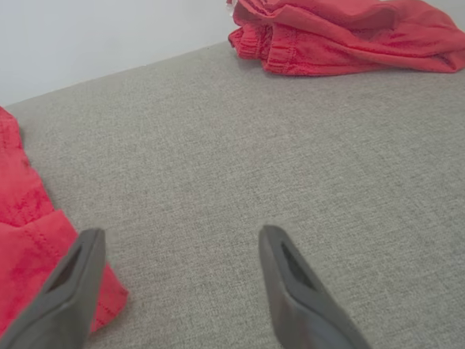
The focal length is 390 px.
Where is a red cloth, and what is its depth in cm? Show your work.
Position in the image: (315, 33)
Opposite edges: (239, 29), (454, 24)
Size in the image = √((454 - 239)² + (29 - 24)²) = 215 px
Real size ≈ 16.0 cm
Depth = focal length · real size / size in the image = 390 · 16.0 / 215 = 29.0 cm
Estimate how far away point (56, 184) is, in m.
0.250
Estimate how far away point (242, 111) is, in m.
0.274
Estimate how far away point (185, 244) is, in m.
0.193
